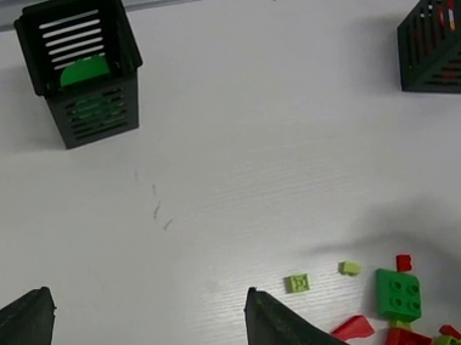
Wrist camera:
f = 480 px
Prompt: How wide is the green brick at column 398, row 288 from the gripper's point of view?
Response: Roughly 1.5 inches

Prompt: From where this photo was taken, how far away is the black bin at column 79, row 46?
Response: Roughly 17.0 inches

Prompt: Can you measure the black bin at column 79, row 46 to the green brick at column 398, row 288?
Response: Roughly 14.3 inches

